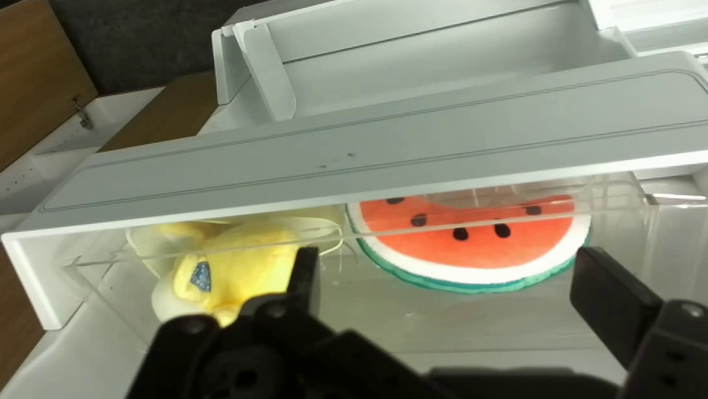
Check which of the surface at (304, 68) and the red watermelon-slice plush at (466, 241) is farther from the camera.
The surface at (304, 68)
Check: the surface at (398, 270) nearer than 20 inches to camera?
Yes
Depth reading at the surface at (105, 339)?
13.8 inches
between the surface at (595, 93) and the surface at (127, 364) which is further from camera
The surface at (127, 364)
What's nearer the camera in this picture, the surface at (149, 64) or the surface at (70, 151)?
The surface at (70, 151)
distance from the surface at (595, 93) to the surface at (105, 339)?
14.2 inches
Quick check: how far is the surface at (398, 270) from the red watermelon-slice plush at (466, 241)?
1.6 inches
